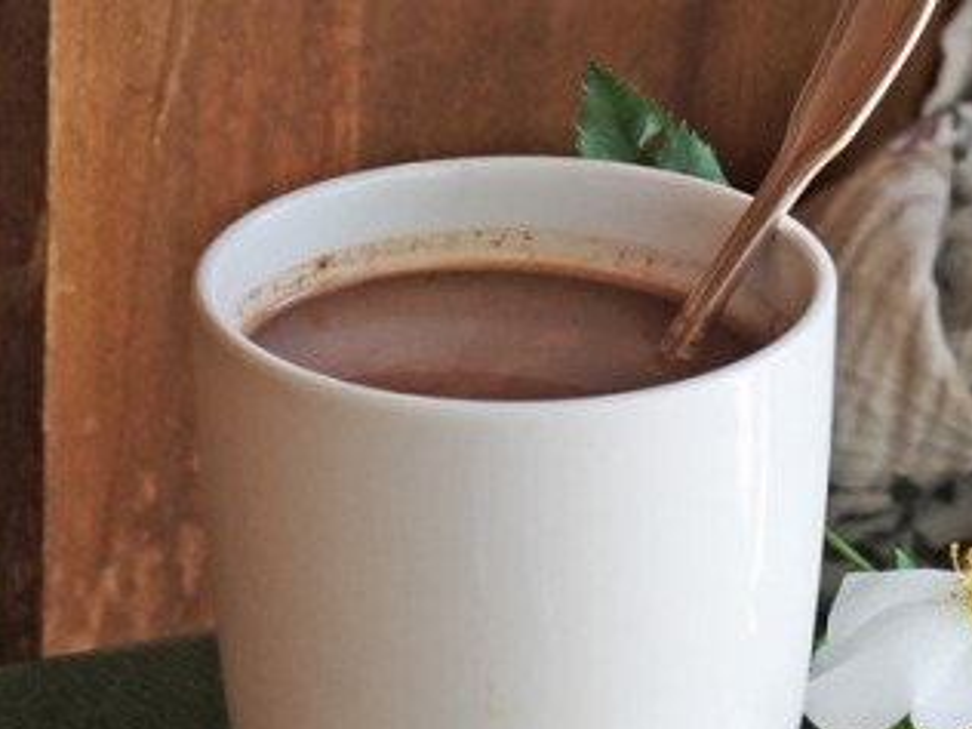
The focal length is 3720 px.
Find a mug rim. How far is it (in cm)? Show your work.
Pixel: (493, 167)
Endpoints: (192, 278), (832, 278)
Span in pixels = 832 - 192 = 640 px
Real span ≈ 7.7 cm
Distance from the camera = focal length × real span / span in pixels = 3720 × 7.7 / 640 = 44.8 cm
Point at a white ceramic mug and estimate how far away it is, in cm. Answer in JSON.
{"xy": [515, 595], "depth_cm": 43.0}
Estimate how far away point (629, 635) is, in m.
0.438
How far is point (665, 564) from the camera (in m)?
0.435
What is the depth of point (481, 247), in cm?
47.7
